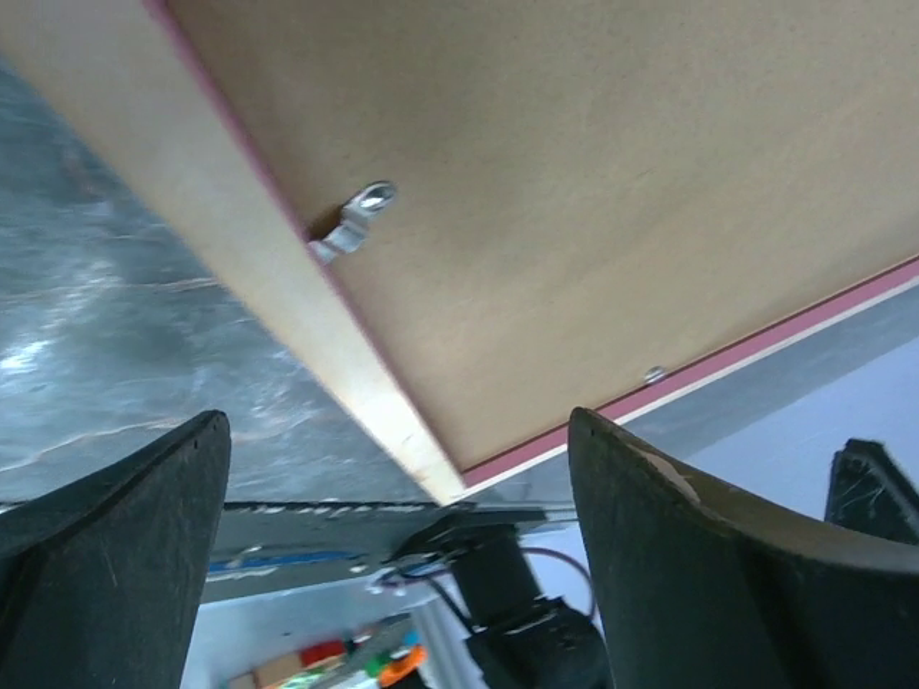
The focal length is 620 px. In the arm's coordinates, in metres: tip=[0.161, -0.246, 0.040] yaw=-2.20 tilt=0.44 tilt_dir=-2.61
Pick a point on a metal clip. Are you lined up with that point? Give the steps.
Metal clip: at (369, 201)
Where the gripper would land: (351, 330)
Offset right in the picture ≈ 0.008 m
Offset up in the picture ≈ 0.044 m
Picture right, in the arm's axes = (cos(yaw), sin(yaw)) = (cos(-2.20), sin(-2.20)) = (-0.589, -0.808)
Picture up, in the arm's axes = (-sin(yaw), cos(yaw)) = (0.808, -0.589)
Move = offset right × picture right + offset up × picture up = 0.008 × (-0.589, -0.808) + 0.044 × (0.808, -0.589) = (0.031, -0.032) m
New position = tip + move = (0.161, -0.246) + (0.031, -0.032) = (0.192, -0.278) m
Length of the move = √(0.031² + (-0.032)²) = 0.045 m
Lined up (within 0.02 m)? 0.045 ≥ 0.02, so no
